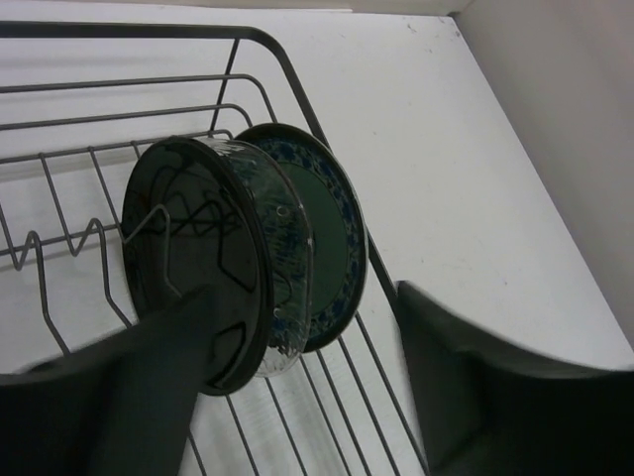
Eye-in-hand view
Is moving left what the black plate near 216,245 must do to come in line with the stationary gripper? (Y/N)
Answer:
N
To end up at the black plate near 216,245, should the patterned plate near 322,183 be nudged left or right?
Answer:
left
